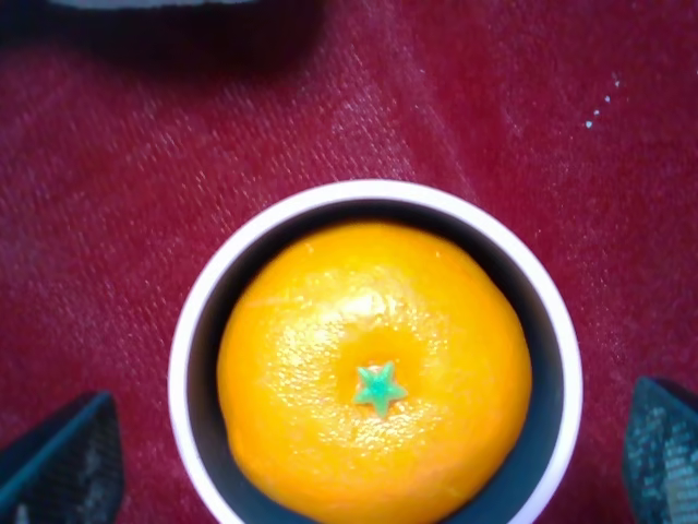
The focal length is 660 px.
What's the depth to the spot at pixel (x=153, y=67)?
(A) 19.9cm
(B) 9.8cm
A
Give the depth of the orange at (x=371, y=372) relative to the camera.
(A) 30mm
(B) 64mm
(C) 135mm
C
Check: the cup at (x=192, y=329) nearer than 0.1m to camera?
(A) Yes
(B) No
B
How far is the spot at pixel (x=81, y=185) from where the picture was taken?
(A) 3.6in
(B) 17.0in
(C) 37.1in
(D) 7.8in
D
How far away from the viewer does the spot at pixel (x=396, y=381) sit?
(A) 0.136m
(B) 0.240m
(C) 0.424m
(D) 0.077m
A
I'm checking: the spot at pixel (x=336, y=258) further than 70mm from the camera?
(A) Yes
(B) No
A
